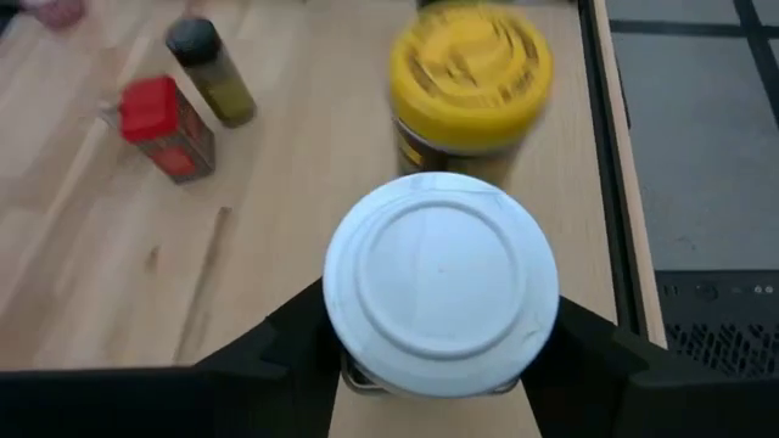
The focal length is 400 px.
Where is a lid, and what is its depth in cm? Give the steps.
Location: (442, 297)
Edge pixels: (324, 284), (556, 284)
Span in the image = 556 - 324 = 232 px
Physical span ~ 4.3 cm
Distance from the camera = focal length * physical span / span in the image = 400 * 4.3 / 232 = 7.4 cm
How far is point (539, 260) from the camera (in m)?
0.073
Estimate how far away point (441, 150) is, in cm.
11.6
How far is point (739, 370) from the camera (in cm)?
43.2
